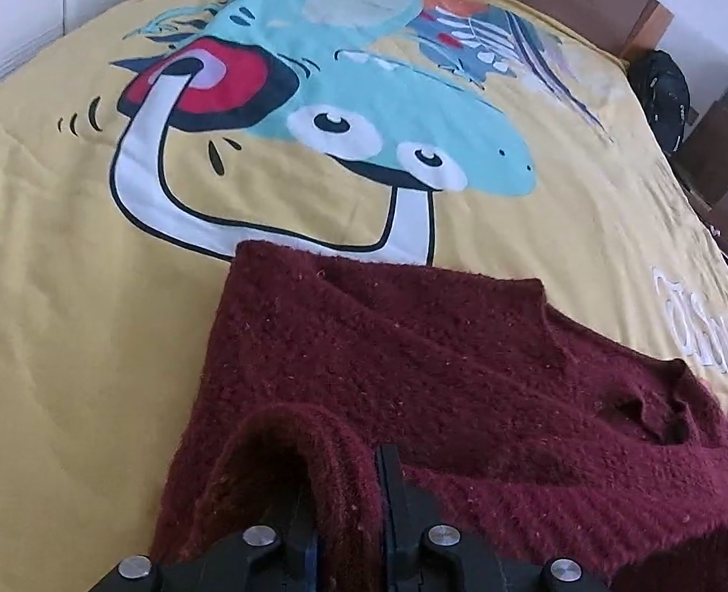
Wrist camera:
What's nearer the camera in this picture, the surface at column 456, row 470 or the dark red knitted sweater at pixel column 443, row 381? surface at column 456, row 470
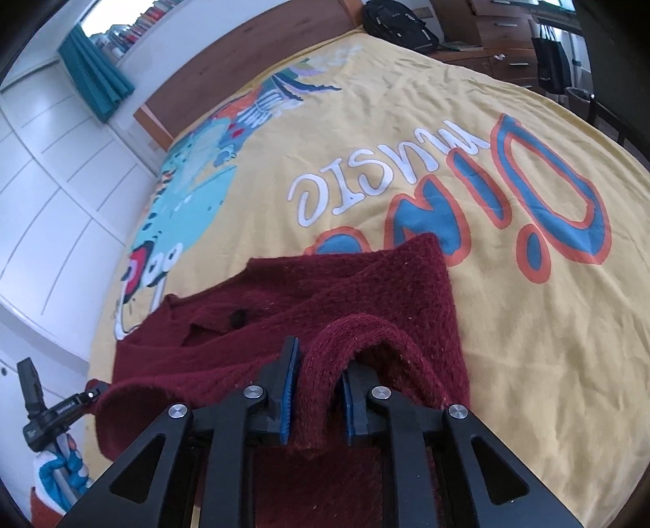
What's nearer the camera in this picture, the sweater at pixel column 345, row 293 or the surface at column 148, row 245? sweater at pixel column 345, row 293
